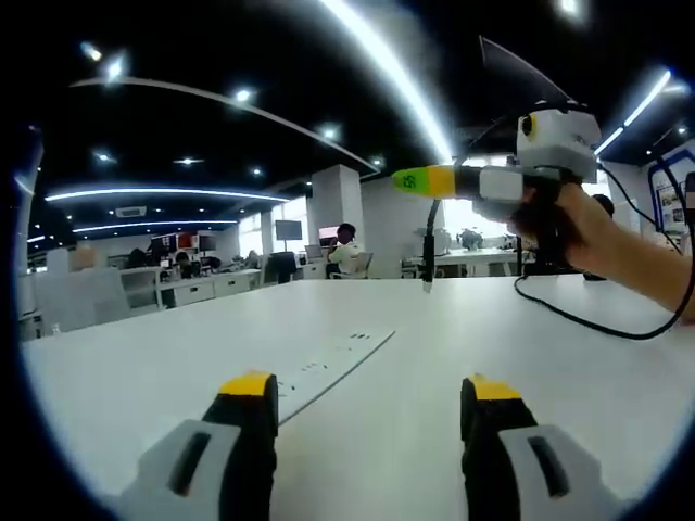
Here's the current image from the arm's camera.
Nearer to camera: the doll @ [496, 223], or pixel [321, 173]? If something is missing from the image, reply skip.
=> skip
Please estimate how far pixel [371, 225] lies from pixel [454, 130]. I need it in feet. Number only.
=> 9.7
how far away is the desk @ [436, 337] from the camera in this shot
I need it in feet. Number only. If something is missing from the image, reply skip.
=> 0.8
